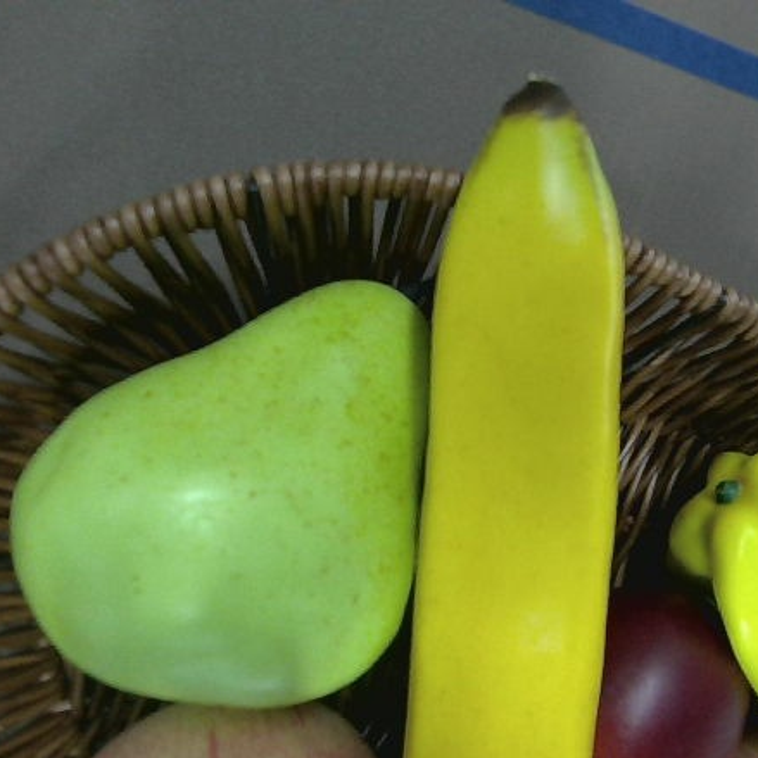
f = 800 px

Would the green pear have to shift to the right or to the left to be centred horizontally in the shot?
right
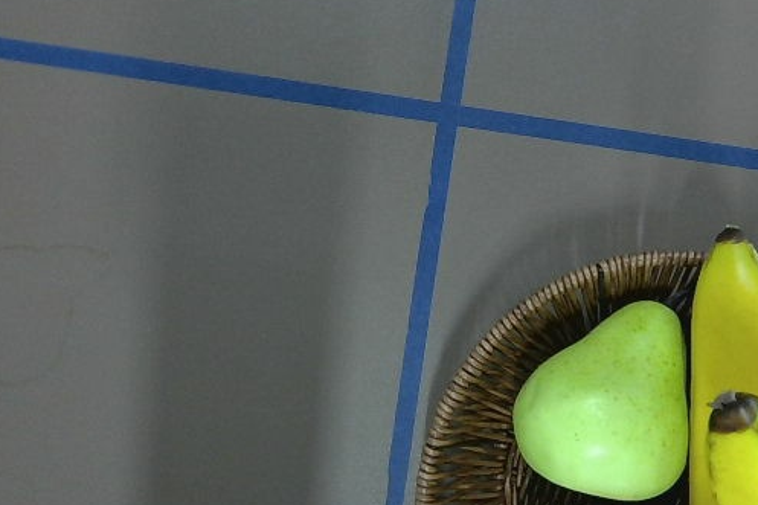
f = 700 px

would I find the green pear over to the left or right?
right
